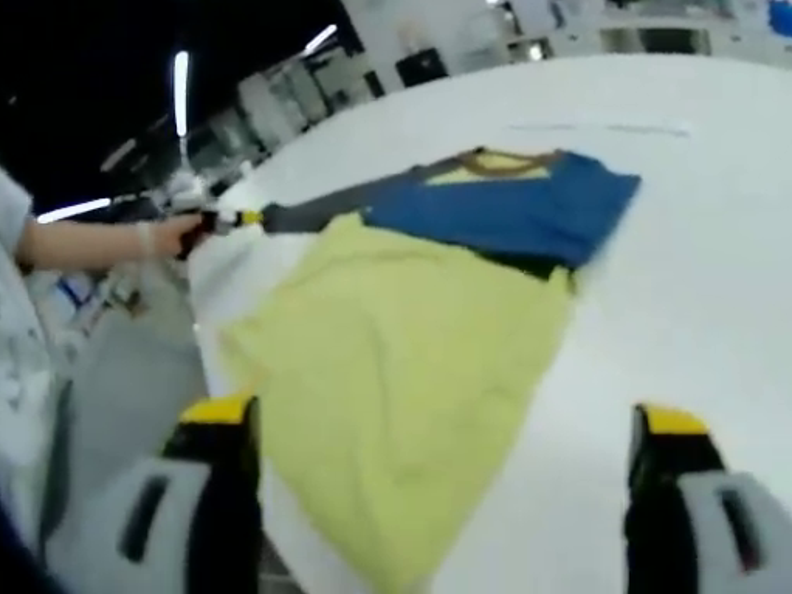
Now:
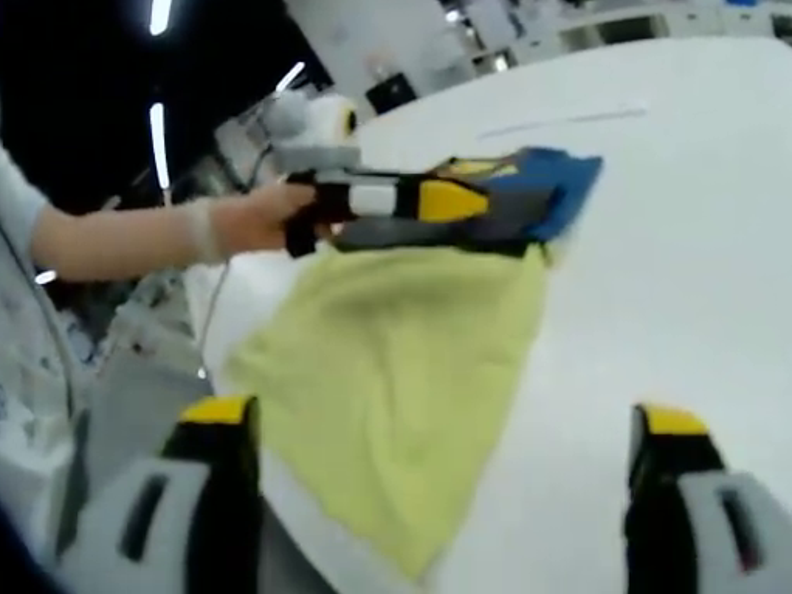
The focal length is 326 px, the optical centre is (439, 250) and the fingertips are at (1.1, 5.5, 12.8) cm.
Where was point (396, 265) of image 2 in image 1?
[408, 260]
